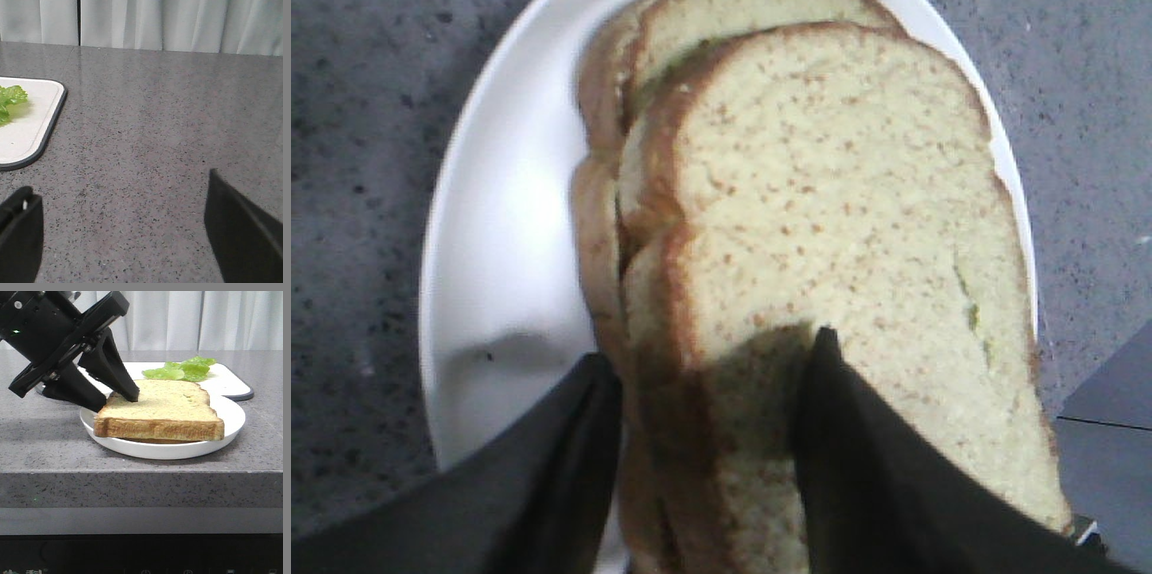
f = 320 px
Operator: Would a 10 cm advance of the TCP along its approach vector fall short of the white cutting board at column 34, row 134? (yes/no)
Robot: yes
Operator: Does reaching the white cutting board at column 34, row 134 mean moving the hand left or right?
Robot: left
